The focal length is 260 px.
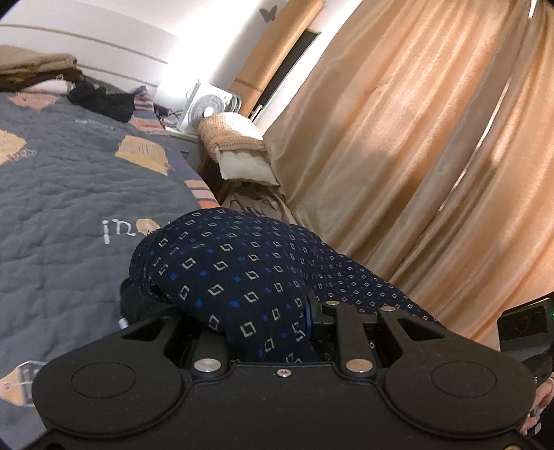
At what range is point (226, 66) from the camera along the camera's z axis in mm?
1551

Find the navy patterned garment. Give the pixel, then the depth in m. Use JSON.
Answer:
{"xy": [239, 273], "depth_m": 0.091}

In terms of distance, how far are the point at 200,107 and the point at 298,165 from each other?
0.70 meters

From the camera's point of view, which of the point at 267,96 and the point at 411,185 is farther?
the point at 267,96

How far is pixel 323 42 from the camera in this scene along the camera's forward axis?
1.28 m

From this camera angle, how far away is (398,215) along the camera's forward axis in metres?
0.98

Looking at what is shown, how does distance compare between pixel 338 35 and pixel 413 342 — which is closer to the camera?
pixel 413 342

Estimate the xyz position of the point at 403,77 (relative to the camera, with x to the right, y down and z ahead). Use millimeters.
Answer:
(533, -689, 941)

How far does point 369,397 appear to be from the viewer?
5.0 centimetres

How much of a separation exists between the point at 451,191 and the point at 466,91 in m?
0.44

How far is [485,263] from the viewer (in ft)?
2.33

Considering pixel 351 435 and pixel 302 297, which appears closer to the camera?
pixel 351 435

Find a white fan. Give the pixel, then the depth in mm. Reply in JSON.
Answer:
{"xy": [211, 104], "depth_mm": 1400}

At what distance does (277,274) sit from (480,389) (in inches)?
3.26

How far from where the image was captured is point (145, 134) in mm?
882

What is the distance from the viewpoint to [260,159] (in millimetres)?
1295

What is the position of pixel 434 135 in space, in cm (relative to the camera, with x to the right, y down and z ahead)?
(59.7, -37.7, 86.7)

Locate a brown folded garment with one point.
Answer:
[35, 64]

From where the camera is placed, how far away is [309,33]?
134.1 centimetres

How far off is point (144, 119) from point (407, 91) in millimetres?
1229

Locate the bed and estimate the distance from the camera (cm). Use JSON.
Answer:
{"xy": [69, 194], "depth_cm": 39.7}
